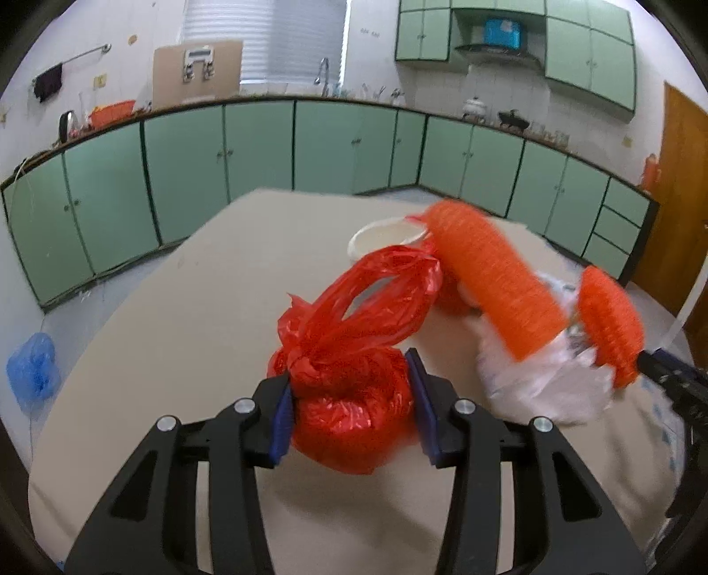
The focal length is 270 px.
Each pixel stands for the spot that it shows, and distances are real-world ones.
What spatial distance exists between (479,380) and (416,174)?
259.3 cm

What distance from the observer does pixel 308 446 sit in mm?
91

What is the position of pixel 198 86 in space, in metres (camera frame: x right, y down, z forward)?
(-0.889, -1.149, 1.013)

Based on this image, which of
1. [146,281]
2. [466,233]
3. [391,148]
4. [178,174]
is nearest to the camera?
[466,233]

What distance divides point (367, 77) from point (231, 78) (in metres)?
1.484

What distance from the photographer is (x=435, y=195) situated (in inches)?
94.38

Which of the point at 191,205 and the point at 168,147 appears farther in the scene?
the point at 191,205

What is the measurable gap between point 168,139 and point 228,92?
507mm

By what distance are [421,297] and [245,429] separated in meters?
0.078

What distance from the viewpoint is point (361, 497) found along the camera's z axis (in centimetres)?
11.7

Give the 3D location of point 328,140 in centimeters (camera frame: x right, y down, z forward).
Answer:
(-18.5, -97.8, 158.7)

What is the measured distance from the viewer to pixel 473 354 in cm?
20.3

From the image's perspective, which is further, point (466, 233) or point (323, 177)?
point (323, 177)

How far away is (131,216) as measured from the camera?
0.984 m

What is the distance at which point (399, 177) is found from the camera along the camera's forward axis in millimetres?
2272

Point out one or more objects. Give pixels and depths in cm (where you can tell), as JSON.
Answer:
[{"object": "beige table", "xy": [177, 310], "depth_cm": 21.8}, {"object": "knotted red plastic bag", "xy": [350, 376], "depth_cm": 9.6}, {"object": "pale round container", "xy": [385, 237]}]

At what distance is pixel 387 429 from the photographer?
0.293 ft

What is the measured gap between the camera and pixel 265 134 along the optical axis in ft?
4.262
